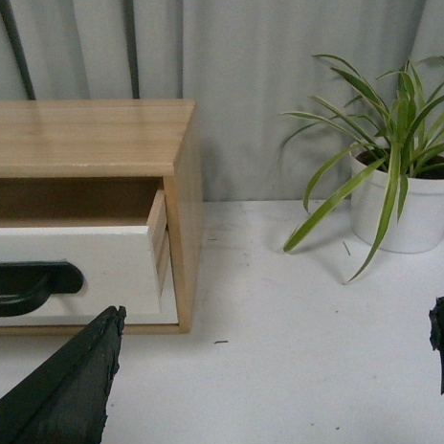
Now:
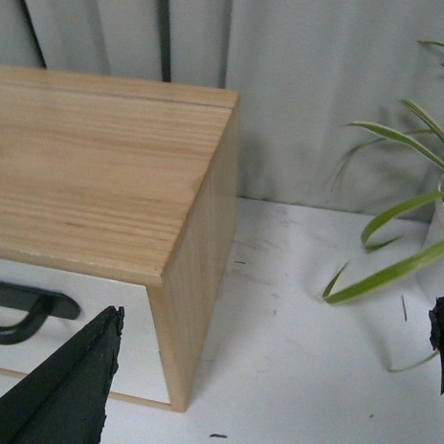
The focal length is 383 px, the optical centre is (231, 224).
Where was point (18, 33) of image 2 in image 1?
[17, 79]
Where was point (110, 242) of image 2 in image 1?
[133, 155]
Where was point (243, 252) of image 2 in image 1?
[214, 233]
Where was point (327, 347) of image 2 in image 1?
[294, 280]
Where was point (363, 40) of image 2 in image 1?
[274, 56]
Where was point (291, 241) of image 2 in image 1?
[250, 222]
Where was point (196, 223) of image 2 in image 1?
[183, 161]
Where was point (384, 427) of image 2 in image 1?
[347, 318]
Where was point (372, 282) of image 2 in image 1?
[315, 216]
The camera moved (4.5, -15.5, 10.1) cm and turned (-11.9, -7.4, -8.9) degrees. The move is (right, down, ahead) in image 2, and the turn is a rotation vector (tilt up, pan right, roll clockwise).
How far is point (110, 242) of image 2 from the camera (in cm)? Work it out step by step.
Match in image 1: (133, 155)
Lens distortion: small
Corrected for the turn = (133, 155) rotated by (11.9, 7.4, 8.9) degrees = (198, 60)
Parallax in y = 60 - 242 = -182 px
Pixels from centre = 60 - 224 = -164 px
Depth = (focal length * move down - pixels from centre * move ahead) / parallax = (383 * (-15.5) - (-164) * 10.1) / (-182) = (-5936.5 - (-1656.4)) / (-182) = -4280.1 / (-182) = 23.5 cm
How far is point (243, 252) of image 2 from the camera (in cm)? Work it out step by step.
Match in image 1: (214, 233)
Lens distortion: small
Corrected for the turn = (214, 233) rotated by (11.9, 7.4, 8.9) degrees = (269, 154)
Parallax in y = 154 - 252 = -98 px
Pixels from centre = 154 - 224 = -70 px
Depth = (focal length * move down - pixels from centre * move ahead) / parallax = (383 * (-15.5) - (-70) * 10.1) / (-98) = (-5936.5 - (-707)) / (-98) = -5229.5 / (-98) = 53.4 cm
